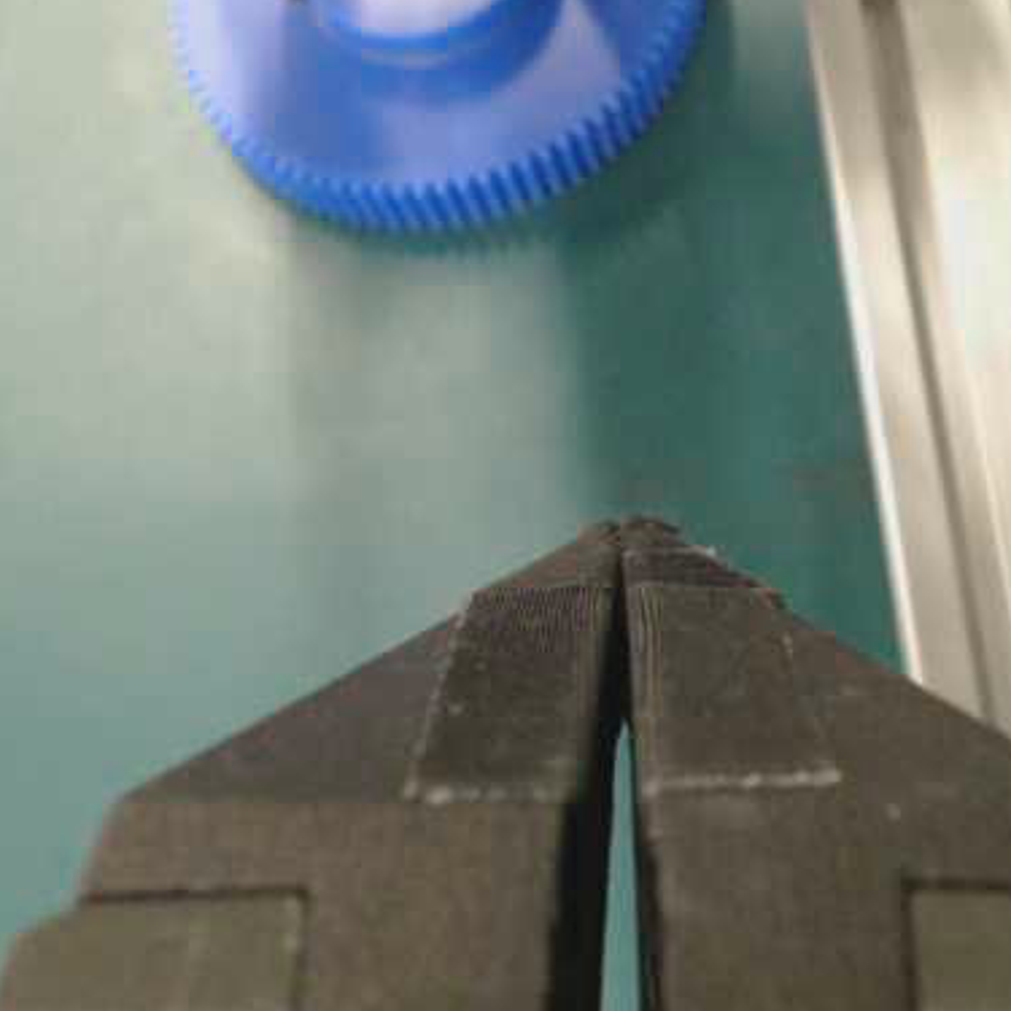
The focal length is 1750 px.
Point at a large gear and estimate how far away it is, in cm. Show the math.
Pixel: (462, 68)
Endpoints: (176, 43), (691, 43)
Span in the image = 691 - 176 = 515 px
Actual span ≈ 11.5 cm
Distance from the camera = focal length * actual span / span in the image = 1750 * 11.5 / 515 = 39.1 cm
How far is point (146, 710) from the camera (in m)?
0.350
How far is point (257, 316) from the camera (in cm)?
37.7
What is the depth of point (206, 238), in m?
0.386
